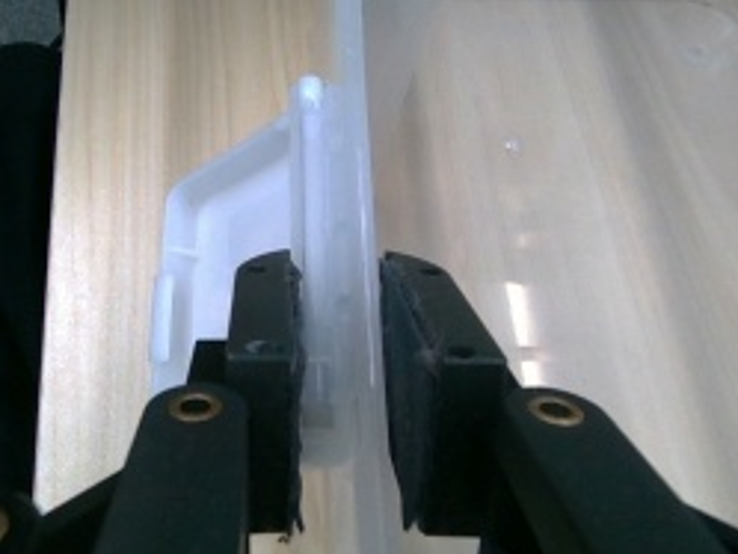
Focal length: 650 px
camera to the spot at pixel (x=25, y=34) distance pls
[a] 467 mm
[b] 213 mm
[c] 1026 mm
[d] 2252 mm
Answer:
[c]
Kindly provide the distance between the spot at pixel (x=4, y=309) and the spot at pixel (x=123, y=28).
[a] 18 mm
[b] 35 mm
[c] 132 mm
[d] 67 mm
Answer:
[c]
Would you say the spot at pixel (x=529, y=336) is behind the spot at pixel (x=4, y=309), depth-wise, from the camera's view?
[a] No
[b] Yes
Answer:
[a]
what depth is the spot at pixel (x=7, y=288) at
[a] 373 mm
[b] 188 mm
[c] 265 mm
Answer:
[c]
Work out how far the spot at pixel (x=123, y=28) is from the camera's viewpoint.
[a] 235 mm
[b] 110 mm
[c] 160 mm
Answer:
[a]
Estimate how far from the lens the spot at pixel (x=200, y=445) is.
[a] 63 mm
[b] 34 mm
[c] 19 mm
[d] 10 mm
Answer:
[a]
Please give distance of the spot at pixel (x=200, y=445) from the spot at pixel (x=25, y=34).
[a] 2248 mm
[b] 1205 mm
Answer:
[b]
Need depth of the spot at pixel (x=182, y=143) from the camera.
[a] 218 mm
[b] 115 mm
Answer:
[a]
